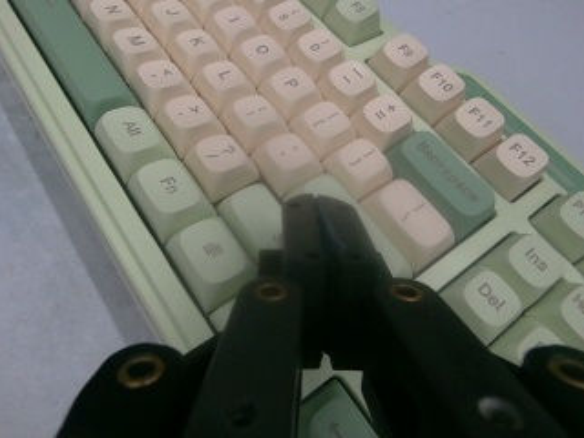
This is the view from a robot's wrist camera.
In the depth comparison of point 223,41 and point 86,79, the closer one is point 86,79.
The camera is separated from point 0,95 by 14.9 cm.
From the lens, point 552,214 is about 12.8 cm away.
